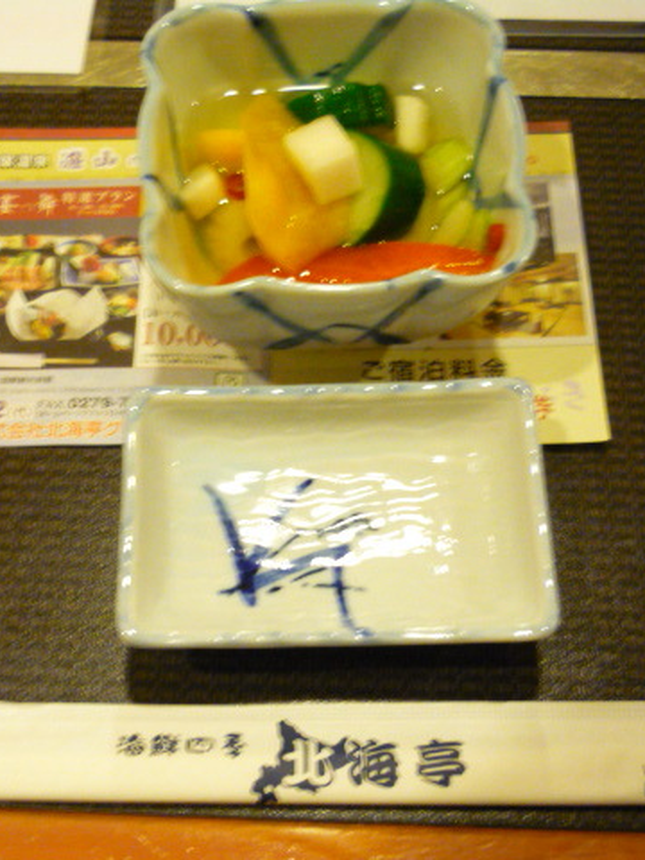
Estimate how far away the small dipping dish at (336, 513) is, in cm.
27.5
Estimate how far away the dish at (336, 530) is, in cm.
27.5
